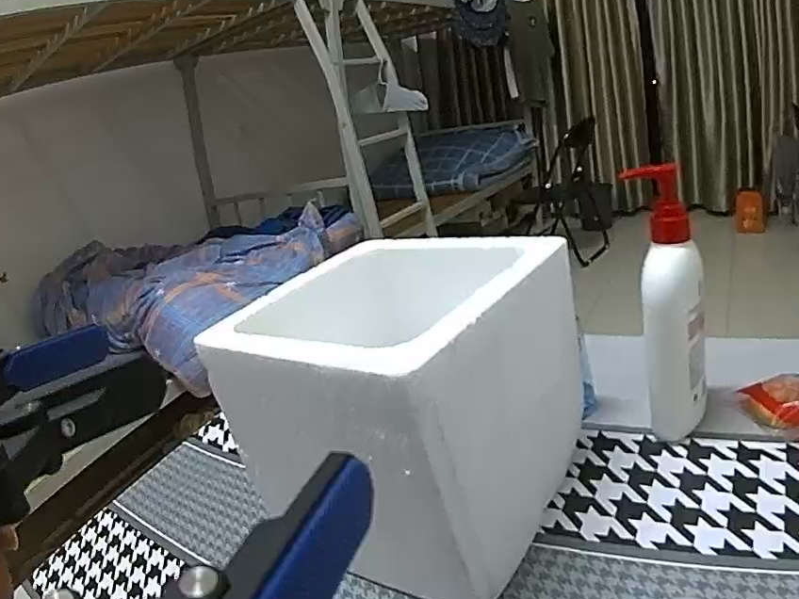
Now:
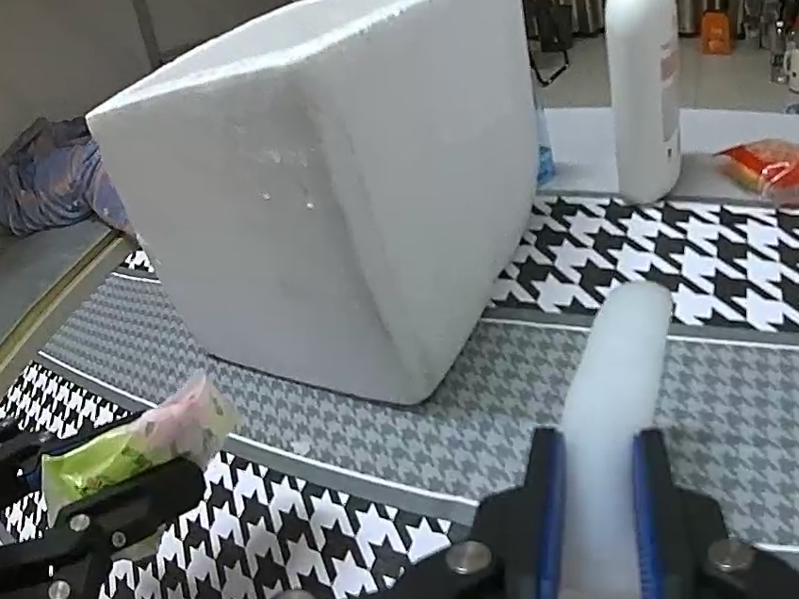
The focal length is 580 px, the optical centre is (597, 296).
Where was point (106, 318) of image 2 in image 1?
[186, 488]
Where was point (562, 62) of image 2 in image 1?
[601, 242]
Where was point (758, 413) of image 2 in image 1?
out of view
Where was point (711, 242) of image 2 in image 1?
[728, 478]
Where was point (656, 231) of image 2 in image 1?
[682, 468]
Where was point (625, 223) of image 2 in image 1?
[655, 460]
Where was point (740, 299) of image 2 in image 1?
[748, 531]
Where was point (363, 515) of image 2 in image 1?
out of view
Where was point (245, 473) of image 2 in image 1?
out of view
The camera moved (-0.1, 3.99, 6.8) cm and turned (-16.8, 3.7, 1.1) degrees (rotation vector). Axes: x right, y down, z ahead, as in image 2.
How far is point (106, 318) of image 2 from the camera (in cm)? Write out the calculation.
Same point in image 1: (186, 488)
Lens distortion: too large to triangulate
Depth ≈ 33.0 cm
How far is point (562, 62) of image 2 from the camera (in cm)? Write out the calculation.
Same point in image 1: (601, 242)
Lens distortion: too large to triangulate
Depth ≈ 314.7 cm
